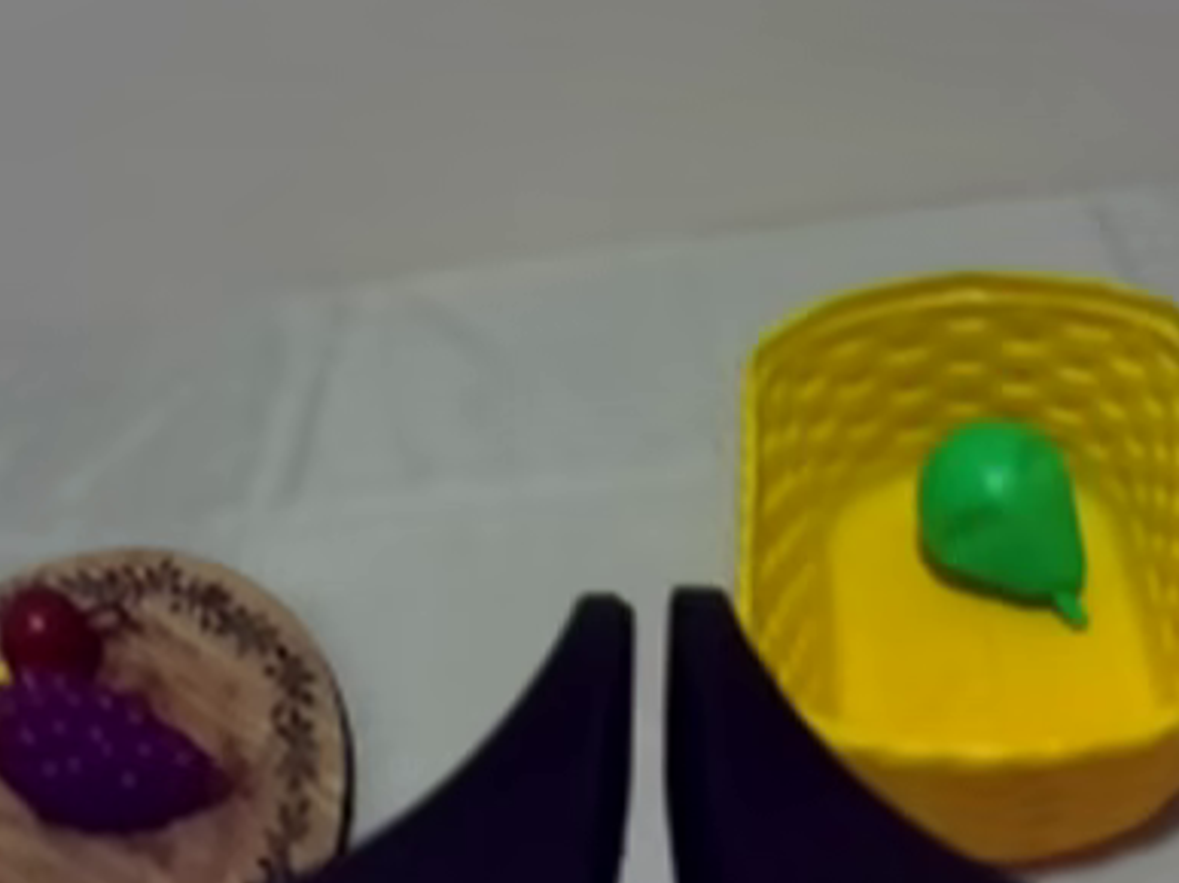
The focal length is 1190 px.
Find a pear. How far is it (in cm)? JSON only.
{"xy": [997, 516], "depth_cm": 43.6}
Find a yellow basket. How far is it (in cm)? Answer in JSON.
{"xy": [1104, 771], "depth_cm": 30.6}
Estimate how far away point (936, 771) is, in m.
0.303
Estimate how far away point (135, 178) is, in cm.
64.1
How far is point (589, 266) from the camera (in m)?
0.669
